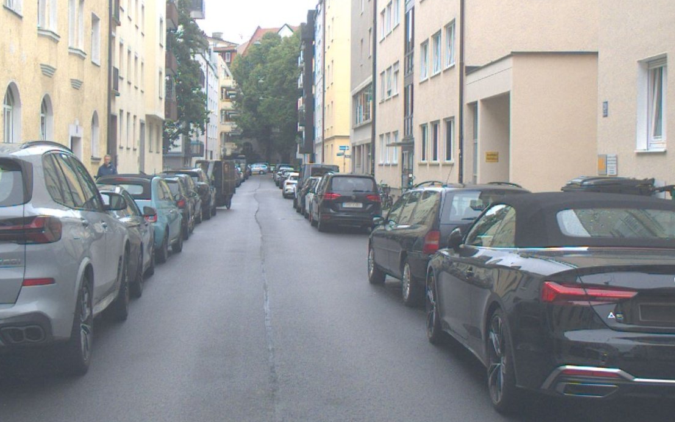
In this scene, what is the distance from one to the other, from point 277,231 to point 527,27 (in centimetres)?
881

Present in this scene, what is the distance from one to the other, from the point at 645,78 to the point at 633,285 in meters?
10.6

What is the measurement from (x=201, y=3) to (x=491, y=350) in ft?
239

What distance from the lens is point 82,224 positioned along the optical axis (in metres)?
7.50

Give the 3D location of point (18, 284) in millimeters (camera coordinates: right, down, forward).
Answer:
(-2201, 487, 6696)

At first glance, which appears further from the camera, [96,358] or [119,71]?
[119,71]

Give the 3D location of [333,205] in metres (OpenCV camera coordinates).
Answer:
(-0.11, -0.15, 27.47)

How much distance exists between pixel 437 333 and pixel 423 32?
26.7m

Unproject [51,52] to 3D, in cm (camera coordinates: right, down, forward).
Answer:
(-768, -406, 2590)

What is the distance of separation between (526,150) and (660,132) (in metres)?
7.27

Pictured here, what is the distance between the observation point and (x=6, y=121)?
2184 cm

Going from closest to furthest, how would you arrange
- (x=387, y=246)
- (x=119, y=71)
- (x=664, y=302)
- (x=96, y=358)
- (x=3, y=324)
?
(x=664, y=302) < (x=3, y=324) < (x=96, y=358) < (x=387, y=246) < (x=119, y=71)

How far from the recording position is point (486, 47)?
27.6 metres

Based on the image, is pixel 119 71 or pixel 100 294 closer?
pixel 100 294

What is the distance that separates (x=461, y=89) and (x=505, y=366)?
22.3 m

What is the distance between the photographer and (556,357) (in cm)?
579

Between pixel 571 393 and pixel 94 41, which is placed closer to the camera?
pixel 571 393

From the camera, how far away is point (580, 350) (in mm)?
5779

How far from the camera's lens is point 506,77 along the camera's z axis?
23432mm

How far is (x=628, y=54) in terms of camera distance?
16103 millimetres

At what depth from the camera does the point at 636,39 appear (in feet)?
51.6

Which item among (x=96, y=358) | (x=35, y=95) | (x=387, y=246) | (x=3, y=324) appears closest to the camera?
(x=3, y=324)

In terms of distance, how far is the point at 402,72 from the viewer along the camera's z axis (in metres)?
40.0
